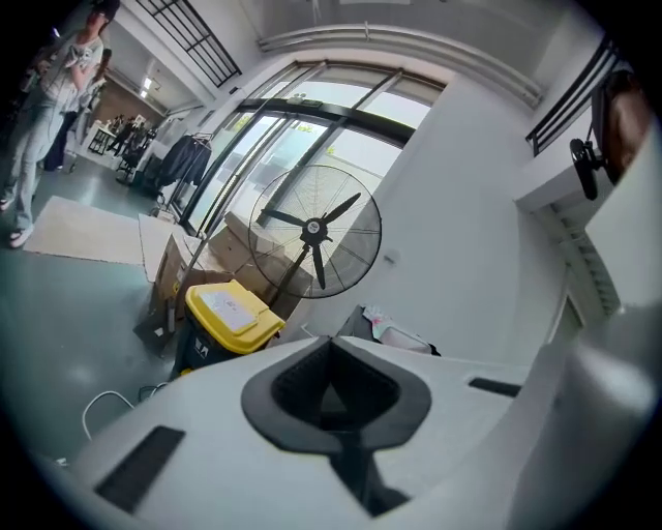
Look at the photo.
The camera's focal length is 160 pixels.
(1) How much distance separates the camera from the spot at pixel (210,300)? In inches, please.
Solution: approx. 21 in
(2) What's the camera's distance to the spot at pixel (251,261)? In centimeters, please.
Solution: approx. 116 cm
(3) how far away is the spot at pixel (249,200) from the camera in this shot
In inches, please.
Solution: approx. 73 in
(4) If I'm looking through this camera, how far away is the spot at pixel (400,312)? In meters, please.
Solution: approx. 1.05 m
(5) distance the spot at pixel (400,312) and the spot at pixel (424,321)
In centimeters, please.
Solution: approx. 20 cm
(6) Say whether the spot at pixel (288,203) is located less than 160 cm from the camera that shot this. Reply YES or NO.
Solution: YES
